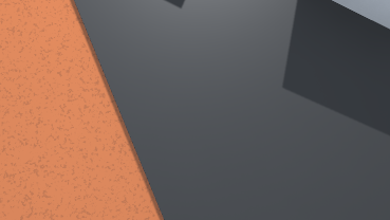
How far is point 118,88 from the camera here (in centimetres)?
17.4

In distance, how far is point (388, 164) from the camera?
0.202 m

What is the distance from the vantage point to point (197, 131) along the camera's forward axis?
7.07 inches

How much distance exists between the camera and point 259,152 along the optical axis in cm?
18.5

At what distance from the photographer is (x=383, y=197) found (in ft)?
0.651
